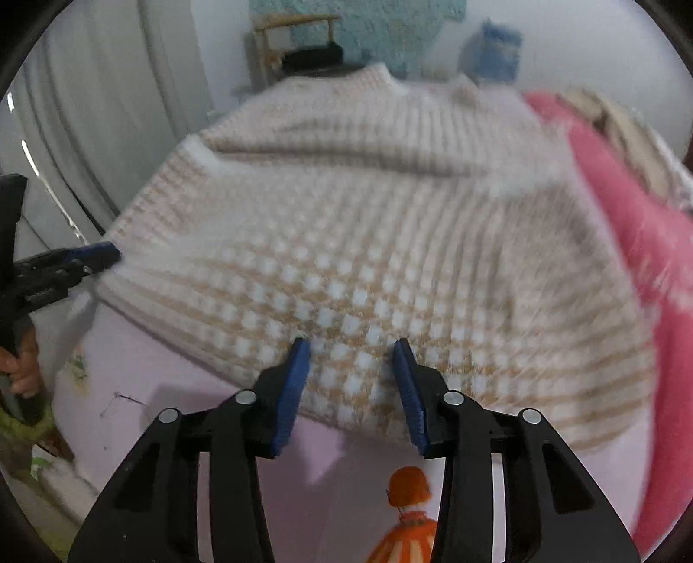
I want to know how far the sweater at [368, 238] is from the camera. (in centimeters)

The distance between the lens and the sweater at [368, 238] is 16cm.

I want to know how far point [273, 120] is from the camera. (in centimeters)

The distance between the lens and point [273, 120] is 29cm.

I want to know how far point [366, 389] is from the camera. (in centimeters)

The distance between the lens and point [366, 389] is 12cm.

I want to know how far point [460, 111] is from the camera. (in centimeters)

The distance between the lens and point [460, 111] is 27cm.

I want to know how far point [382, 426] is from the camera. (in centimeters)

The distance between the lens and point [382, 426] is 11cm.

